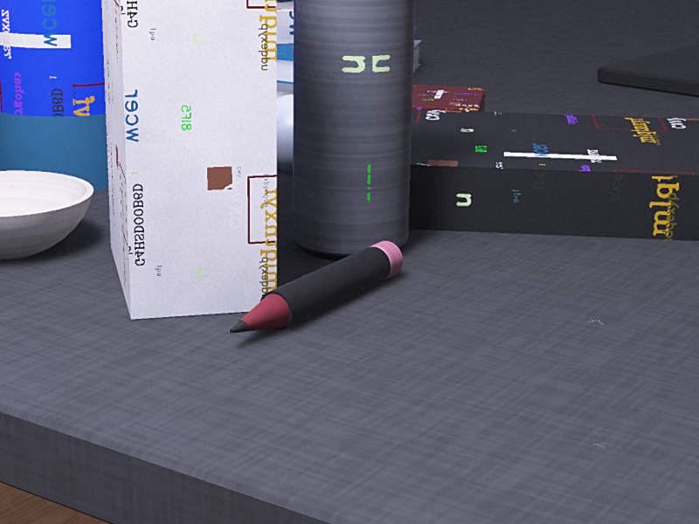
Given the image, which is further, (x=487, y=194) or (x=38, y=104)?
(x=38, y=104)

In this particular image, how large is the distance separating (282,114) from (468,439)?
348mm

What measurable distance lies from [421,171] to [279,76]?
29.5 centimetres

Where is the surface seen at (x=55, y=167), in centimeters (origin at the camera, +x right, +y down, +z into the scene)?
(-15.3, -4.9, 72.0)

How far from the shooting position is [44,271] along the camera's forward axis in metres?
0.596

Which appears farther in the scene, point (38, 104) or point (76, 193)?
point (38, 104)

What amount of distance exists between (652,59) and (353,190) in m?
0.566

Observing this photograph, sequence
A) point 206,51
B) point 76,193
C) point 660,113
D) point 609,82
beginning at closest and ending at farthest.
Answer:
point 206,51 → point 76,193 → point 660,113 → point 609,82

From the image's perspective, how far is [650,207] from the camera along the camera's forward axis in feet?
2.144

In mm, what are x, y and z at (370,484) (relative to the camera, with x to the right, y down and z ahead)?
(6, 66, 408)

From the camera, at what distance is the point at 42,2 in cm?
69.4

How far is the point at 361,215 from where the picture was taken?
60.6 cm

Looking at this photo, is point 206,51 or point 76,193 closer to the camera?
point 206,51

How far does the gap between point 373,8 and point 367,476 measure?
238 millimetres

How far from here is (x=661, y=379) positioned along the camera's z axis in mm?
490

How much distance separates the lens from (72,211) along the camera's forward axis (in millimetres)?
604

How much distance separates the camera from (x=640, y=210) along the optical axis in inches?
25.76

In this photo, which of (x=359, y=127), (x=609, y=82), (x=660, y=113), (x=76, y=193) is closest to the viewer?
(x=359, y=127)

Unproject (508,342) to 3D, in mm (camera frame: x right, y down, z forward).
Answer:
(60, 31, 522)

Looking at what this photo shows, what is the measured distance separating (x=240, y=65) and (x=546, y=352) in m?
0.157

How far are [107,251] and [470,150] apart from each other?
0.189 meters

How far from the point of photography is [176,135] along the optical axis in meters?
0.521

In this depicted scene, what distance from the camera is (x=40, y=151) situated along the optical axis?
718 millimetres
